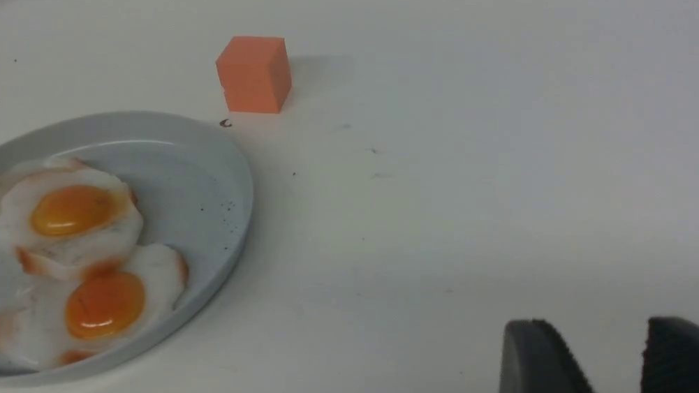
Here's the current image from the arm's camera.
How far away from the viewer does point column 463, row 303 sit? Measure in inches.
11.4in
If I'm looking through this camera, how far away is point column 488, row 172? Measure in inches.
14.0in
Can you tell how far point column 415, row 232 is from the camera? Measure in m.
0.326m
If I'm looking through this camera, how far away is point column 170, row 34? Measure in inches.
20.1in
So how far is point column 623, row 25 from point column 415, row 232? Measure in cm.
25.4cm
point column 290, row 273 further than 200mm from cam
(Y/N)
Y
